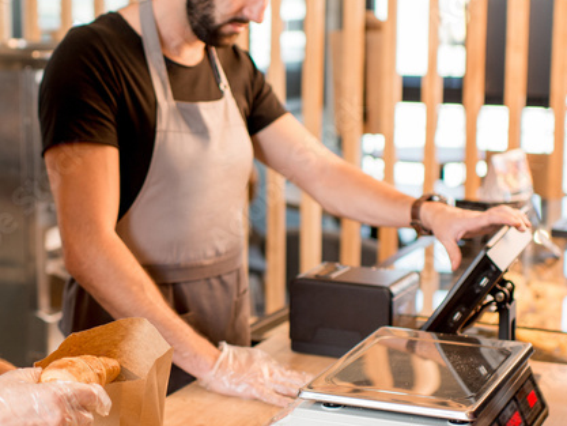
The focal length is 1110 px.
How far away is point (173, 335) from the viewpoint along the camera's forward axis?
2.22 meters

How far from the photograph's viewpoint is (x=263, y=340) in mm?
2625

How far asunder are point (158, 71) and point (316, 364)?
764 millimetres

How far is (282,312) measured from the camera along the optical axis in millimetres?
3053

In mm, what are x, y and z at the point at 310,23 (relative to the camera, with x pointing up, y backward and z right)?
(759, -4532, 105)

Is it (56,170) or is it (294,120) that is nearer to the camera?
(56,170)

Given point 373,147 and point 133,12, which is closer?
point 133,12

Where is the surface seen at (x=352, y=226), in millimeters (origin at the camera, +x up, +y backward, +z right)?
(-53, -4453, 267)

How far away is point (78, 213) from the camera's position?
2.36 m

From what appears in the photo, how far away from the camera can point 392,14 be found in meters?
4.29

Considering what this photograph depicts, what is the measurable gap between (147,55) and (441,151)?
109 inches

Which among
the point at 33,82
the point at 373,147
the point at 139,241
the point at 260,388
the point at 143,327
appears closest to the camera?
the point at 143,327

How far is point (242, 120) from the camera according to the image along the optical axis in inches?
110

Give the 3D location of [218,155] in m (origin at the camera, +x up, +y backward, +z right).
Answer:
(0.14, -2.69, -0.16)

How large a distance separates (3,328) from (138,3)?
1768mm

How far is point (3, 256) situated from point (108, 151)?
1667mm

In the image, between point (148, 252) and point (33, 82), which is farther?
point (33, 82)

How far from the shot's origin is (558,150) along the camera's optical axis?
168 inches

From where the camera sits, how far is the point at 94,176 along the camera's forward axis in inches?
93.5

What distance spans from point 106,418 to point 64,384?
248 mm

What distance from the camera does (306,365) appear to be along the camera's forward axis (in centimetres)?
239

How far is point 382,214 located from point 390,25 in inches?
67.1

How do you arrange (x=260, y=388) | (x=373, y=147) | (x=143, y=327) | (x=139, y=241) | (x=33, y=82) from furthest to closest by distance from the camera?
(x=373, y=147), (x=33, y=82), (x=139, y=241), (x=260, y=388), (x=143, y=327)
